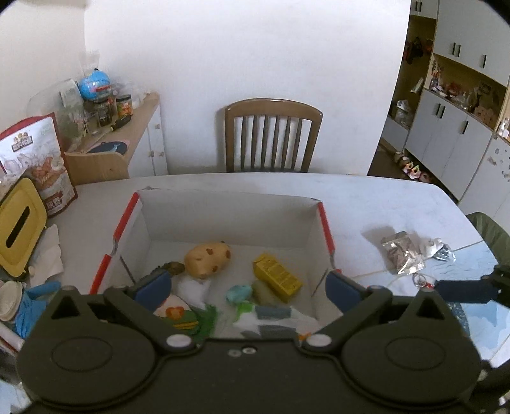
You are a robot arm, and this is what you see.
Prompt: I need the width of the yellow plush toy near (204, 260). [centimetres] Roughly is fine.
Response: Roughly 5 centimetres.

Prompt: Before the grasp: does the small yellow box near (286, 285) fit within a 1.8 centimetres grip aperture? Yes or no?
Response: No.

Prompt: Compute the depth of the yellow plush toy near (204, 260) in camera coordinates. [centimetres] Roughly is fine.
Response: The yellow plush toy near (204, 260) sits about 32 centimetres away.

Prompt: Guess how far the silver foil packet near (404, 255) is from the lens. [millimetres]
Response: Roughly 369 millimetres.

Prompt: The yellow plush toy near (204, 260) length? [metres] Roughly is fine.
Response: Looks like 0.07 metres.

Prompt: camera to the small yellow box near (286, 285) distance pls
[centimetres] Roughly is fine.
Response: Approximately 32 centimetres.

